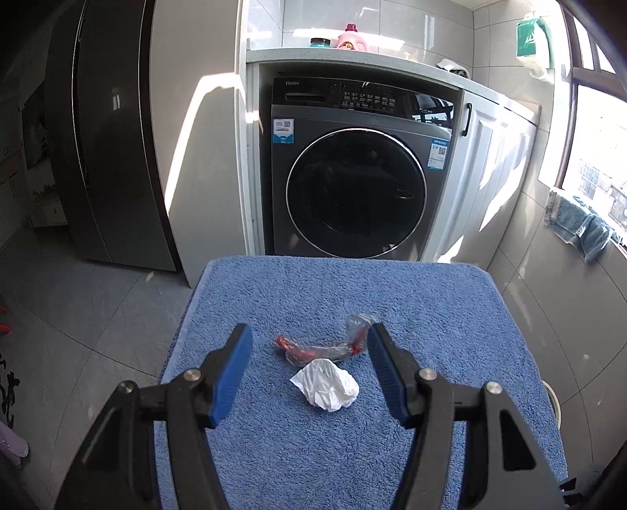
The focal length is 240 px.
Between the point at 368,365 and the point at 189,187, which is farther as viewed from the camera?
the point at 189,187

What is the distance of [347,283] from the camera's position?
0.40 meters

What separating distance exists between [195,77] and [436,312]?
0.85 meters

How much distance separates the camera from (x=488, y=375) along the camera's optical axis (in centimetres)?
25.7

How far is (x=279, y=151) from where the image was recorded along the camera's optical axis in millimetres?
711

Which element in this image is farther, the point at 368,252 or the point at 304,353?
the point at 368,252

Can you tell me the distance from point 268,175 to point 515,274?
108.7cm

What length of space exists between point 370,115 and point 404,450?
775 millimetres

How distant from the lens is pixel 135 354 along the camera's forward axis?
73.1 centimetres

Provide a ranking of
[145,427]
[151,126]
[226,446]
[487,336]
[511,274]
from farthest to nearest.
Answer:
[511,274], [151,126], [487,336], [226,446], [145,427]

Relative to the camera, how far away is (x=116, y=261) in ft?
3.48

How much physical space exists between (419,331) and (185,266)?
3.128ft

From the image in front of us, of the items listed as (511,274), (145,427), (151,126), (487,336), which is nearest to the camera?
(145,427)

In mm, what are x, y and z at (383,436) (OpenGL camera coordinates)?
(82, -191, -209)

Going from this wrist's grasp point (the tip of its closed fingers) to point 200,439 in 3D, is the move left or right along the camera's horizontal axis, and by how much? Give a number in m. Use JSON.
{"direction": "left", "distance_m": 0.030}

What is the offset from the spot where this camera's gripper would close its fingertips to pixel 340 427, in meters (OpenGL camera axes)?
(0.034, -0.146, -0.090)

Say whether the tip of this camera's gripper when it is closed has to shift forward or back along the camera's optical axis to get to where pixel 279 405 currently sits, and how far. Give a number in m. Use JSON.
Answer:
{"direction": "forward", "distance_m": 0.111}

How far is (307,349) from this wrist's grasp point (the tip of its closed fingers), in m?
0.14

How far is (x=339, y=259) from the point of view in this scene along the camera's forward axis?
17.79 inches

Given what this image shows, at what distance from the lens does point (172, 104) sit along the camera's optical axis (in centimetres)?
53.8

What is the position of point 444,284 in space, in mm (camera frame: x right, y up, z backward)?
(258, -38, -408)

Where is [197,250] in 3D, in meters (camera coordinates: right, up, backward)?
(-0.451, 0.054, -0.891)

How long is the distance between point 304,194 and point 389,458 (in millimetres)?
746

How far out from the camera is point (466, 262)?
95.6 centimetres

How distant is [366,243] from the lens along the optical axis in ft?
2.85

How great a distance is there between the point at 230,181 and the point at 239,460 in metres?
0.73

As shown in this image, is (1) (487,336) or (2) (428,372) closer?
(2) (428,372)
